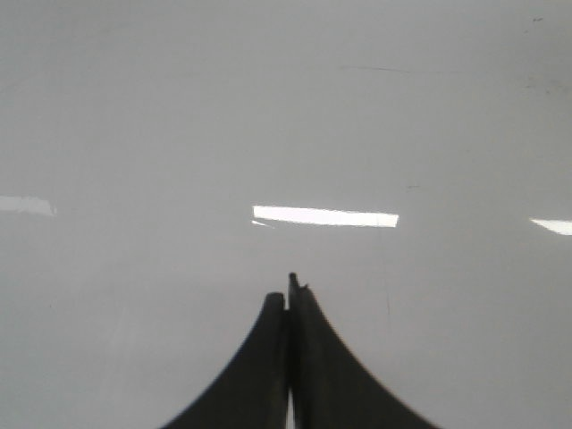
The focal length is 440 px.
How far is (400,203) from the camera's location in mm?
352

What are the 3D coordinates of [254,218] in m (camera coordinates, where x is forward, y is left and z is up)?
(0.352, 0.023, -0.011)

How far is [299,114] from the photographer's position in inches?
14.37

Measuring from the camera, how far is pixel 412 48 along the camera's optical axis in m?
0.373

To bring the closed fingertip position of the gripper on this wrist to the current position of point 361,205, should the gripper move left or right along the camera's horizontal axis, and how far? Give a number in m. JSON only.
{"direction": "right", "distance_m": 0.059}

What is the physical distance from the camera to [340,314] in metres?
0.339

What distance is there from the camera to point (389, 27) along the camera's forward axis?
375 mm

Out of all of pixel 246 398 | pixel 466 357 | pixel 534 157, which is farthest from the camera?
pixel 534 157

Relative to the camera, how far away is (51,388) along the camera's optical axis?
0.342m

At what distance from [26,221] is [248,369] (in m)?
0.345

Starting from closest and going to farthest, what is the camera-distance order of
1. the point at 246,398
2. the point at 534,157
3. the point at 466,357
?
the point at 246,398, the point at 466,357, the point at 534,157

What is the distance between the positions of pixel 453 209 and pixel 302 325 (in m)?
0.290

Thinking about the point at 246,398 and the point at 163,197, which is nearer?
the point at 246,398

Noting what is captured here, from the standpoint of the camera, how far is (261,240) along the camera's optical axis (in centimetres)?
35.0

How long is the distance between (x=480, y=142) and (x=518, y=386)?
188 millimetres

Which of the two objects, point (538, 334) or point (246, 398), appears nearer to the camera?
point (246, 398)

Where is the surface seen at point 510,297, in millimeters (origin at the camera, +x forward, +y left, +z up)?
(338, -173, -71)

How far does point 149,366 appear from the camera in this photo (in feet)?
1.117

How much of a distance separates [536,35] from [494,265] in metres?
0.197

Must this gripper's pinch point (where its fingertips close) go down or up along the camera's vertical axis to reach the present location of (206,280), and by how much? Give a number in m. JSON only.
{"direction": "down", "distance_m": 0.028}

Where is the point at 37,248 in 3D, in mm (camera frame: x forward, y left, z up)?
(354, 197, -35)

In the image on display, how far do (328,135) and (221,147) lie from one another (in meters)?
0.089

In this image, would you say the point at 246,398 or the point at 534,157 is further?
the point at 534,157

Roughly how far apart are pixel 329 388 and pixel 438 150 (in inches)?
12.61

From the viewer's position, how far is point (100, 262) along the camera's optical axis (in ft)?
1.153

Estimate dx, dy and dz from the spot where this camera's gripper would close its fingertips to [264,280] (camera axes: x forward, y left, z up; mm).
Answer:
(228, 18, -28)

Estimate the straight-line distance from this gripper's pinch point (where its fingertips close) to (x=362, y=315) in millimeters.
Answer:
236
